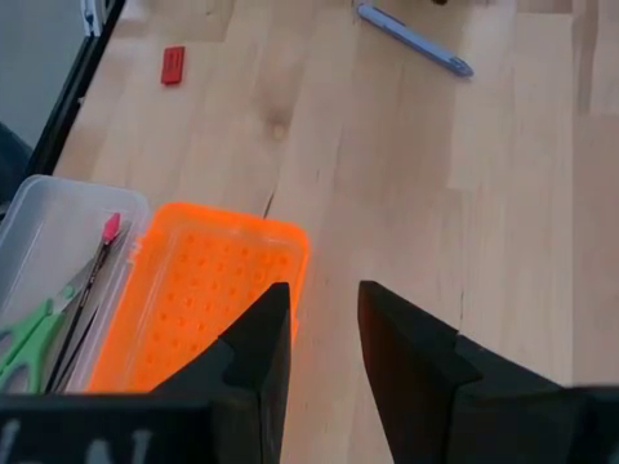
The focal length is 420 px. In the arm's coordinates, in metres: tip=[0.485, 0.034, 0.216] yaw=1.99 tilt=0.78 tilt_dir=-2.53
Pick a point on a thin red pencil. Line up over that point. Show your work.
Thin red pencil: pixel (85, 295)
Spot straight below the gripper: (358, 374)
Gap right in the image ≈ -0.228 m
Gap up in the image ≈ 0.066 m
Image right, in the arm's axes = (cos(yaw), sin(yaw)) = (cos(1.99), sin(1.99)) = (-0.407, 0.913)
Image up, in the arm's axes = (-sin(yaw), cos(yaw)) = (-0.913, -0.407)
Move = gap right × image right + gap up × image up = -0.228 × (-0.407, 0.913) + 0.066 × (-0.913, -0.407) = (0.033, -0.235) m
Target = tip + move = (0.485, 0.034) + (0.033, -0.235) = (0.518, -0.201) m
Length of the move = √(0.033² + (-0.235)²) = 0.237 m
Lined up before moving (within 0.02 m)? 0.237 ≥ 0.02, so no
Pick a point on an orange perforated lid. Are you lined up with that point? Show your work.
Orange perforated lid: pixel (200, 302)
Spot straight below the gripper: (358, 374)
Gap right in the image ≈ -0.124 m
Gap up in the image ≈ 0.056 m
Image right, in the arm's axes = (cos(yaw), sin(yaw)) = (cos(1.99), sin(1.99)) = (-0.407, 0.913)
Image up, in the arm's axes = (-sin(yaw), cos(yaw)) = (-0.913, -0.407)
Move = gap right × image right + gap up × image up = -0.124 × (-0.407, 0.913) + 0.056 × (-0.913, -0.407) = (-0.001, -0.136) m
Target = tip + move = (0.485, 0.034) + (-0.001, -0.136) = (0.484, -0.102) m
Length of the move = √((-0.001)² + (-0.136)²) = 0.136 m
Lined up (within 0.02 m)? 0.136 ≥ 0.02, so no
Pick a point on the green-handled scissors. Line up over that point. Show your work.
Green-handled scissors: pixel (12, 348)
Spot straight below the gripper: (358, 374)
Gap right in the image ≈ -0.283 m
Gap up in the image ≈ 0.021 m
Image right, in the arm's axes = (cos(yaw), sin(yaw)) = (cos(1.99), sin(1.99)) = (-0.407, 0.913)
Image up, in the arm's axes = (-sin(yaw), cos(yaw)) = (-0.913, -0.407)
Move = gap right × image right + gap up × image up = -0.283 × (-0.407, 0.913) + 0.021 × (-0.913, -0.407) = (0.096, -0.267) m
Target = tip + move = (0.485, 0.034) + (0.096, -0.267) = (0.581, -0.233) m
Length of the move = √(0.096² + (-0.267)²) = 0.284 m
Lined up before moving (within 0.02 m)? 0.284 ≥ 0.02, so no
